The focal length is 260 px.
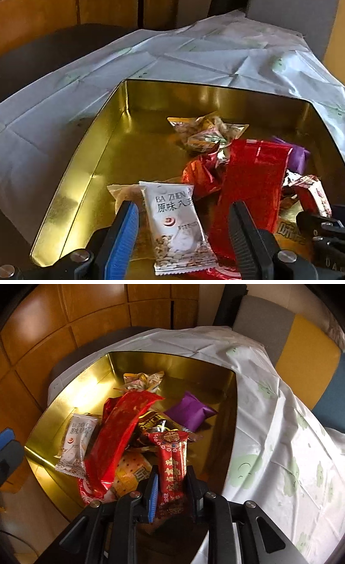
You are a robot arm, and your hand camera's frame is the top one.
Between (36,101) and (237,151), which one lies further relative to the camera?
(36,101)

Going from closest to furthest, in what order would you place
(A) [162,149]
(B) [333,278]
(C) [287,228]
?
(B) [333,278], (C) [287,228], (A) [162,149]

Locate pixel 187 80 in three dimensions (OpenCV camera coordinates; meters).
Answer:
(0.026, -0.108, 0.455)

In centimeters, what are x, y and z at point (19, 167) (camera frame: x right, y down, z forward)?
(-19.7, 3.5, 28.6)

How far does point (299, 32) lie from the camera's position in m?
0.884

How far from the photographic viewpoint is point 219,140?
0.930 ft

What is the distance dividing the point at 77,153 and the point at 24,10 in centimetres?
67.8

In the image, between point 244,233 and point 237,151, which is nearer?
point 244,233

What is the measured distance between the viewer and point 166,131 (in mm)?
346

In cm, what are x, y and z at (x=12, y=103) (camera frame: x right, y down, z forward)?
(-28.6, -6.5, 39.0)

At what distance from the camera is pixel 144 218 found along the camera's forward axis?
0.211 meters

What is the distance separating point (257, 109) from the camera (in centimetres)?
35.3

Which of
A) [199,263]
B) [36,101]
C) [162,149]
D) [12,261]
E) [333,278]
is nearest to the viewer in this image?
[333,278]

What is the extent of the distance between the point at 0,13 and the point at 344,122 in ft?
2.922

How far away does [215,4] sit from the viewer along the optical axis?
109.9 centimetres

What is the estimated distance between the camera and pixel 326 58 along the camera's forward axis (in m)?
0.866

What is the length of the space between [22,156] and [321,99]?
511 millimetres

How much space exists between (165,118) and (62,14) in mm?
690

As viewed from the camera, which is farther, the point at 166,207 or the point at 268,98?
the point at 268,98

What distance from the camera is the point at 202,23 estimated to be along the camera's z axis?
0.785 meters

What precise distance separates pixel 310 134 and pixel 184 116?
18.6cm

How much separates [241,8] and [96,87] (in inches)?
36.41

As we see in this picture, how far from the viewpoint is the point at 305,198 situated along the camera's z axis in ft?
0.655
